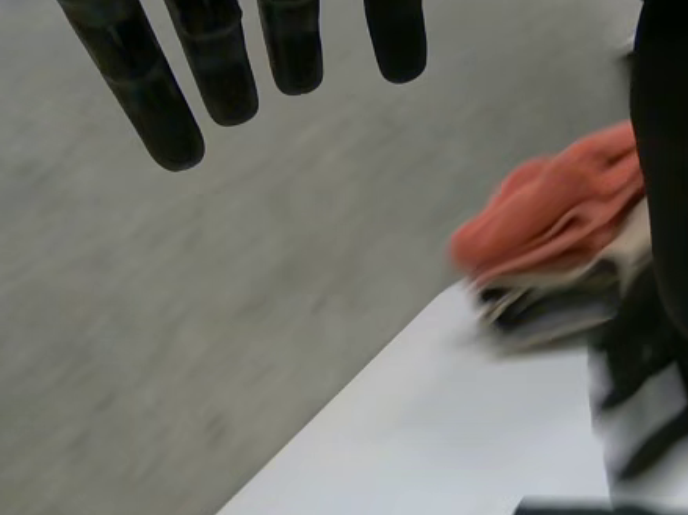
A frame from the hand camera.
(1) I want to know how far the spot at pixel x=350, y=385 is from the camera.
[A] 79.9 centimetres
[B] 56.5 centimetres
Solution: [A] 79.9 centimetres
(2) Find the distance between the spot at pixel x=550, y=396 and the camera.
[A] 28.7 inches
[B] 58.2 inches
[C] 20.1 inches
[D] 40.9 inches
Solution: [C] 20.1 inches
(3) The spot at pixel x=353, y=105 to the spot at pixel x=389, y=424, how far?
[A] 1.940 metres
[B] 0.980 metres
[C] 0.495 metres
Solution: [C] 0.495 metres
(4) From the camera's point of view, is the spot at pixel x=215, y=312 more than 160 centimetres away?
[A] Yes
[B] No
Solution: [B] No
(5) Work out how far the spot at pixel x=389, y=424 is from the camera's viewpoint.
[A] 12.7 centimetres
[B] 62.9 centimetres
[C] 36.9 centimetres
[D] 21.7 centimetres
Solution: [B] 62.9 centimetres
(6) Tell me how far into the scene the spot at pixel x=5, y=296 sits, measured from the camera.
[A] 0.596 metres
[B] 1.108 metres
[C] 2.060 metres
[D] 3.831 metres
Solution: [A] 0.596 metres
